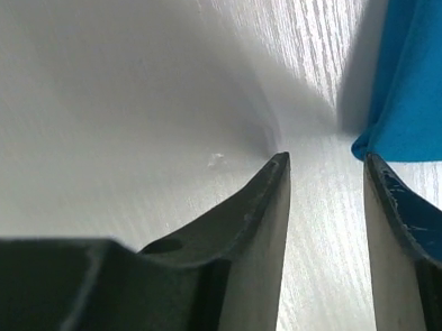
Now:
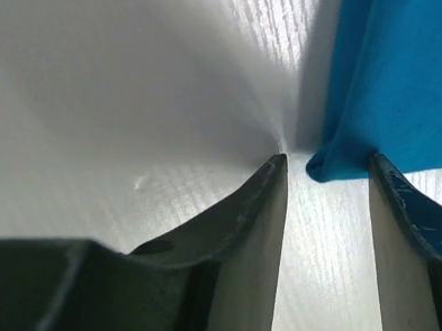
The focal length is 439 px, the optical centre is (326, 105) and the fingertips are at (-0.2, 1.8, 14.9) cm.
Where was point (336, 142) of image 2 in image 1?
[381, 123]
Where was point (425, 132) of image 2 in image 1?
out of view
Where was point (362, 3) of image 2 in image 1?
out of view
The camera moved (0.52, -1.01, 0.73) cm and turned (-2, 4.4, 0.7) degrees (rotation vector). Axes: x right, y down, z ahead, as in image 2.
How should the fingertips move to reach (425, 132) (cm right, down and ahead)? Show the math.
Match in image 1: out of view, so can't triangulate
Estimated depth ≈ 16.0 cm
Right of the camera = (x − centre x) × depth / focal length = (425 − 326) × 16.0 / 439 = 3.6 cm
Down from the camera = (y − centre y) × depth / focal length = (132 − 105) × 16.0 / 439 = 1.0 cm
Offset = (right, down, depth) − fingertips = (3.6, 1.0, 16.0) − (-0.2, 1.8, 14.9) = (3.8, -0.8, 1.1) cm
Would closing now pinch that exact spot? maybe
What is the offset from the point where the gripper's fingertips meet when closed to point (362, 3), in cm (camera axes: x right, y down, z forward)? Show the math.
Match in image 1: out of view, so can't triangulate
Estimated depth ≈ 13.0 cm
Right of the camera = (x − centre x) × depth / focal length = (362 − 326) × 13.0 / 439 = 1.1 cm
Down from the camera = (y − centre y) × depth / focal length = (3 − 105) × 13.0 / 439 = -3.0 cm
Offset = (right, down, depth) − fingertips = (1.1, -3.0, 13.0) − (-0.2, 1.8, 14.9) = (1.3, -4.8, -1.9) cm
Would closing now pinch that exact spot? no
